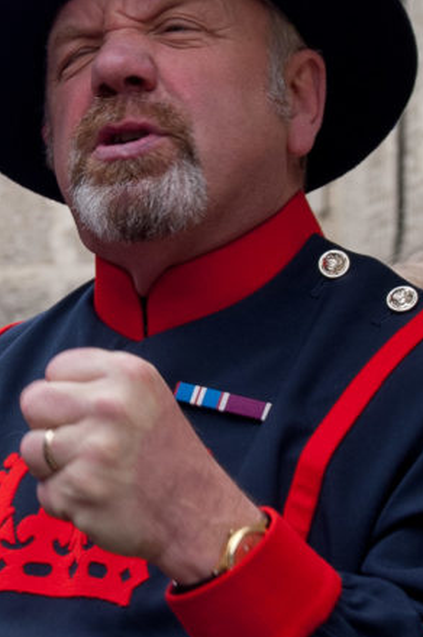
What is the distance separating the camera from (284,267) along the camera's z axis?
2.08m

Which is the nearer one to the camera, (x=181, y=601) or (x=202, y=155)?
(x=181, y=601)

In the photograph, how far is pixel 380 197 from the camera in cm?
1802

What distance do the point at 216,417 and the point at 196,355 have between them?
113mm

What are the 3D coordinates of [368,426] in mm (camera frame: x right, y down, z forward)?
(155, 106, 1834)

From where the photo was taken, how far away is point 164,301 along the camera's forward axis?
2.09 metres

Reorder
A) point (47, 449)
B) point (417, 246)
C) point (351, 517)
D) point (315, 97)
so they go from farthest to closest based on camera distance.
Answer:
point (417, 246) → point (315, 97) → point (351, 517) → point (47, 449)

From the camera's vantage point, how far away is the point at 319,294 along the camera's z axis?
2.05 meters

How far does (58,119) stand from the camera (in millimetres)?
2119

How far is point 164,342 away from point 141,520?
553mm

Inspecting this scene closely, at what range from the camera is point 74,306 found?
226 centimetres

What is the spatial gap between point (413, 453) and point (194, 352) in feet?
1.03

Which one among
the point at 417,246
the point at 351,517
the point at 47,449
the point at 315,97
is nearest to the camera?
the point at 47,449

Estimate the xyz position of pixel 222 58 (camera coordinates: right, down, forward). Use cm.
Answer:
(1, -28, 205)

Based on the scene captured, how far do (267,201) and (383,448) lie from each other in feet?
1.26

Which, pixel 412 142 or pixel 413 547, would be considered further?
pixel 412 142

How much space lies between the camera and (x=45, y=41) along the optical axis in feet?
7.66

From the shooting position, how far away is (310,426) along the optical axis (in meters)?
1.87

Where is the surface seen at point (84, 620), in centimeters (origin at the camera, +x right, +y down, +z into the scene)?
(-12, 30, 181)

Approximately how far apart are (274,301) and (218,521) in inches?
20.8

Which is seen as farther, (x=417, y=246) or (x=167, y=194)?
(x=417, y=246)

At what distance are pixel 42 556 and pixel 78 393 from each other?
44 cm

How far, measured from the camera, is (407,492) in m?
1.77
